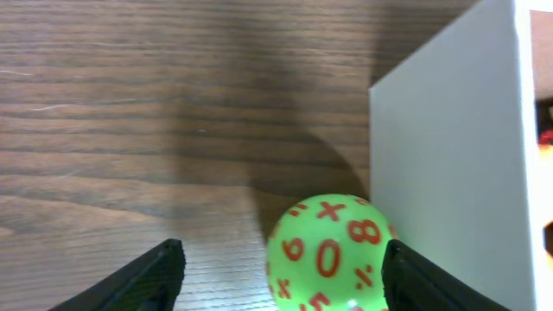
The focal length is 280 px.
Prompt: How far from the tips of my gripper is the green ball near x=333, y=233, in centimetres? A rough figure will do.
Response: Around 3 cm, I'd say.

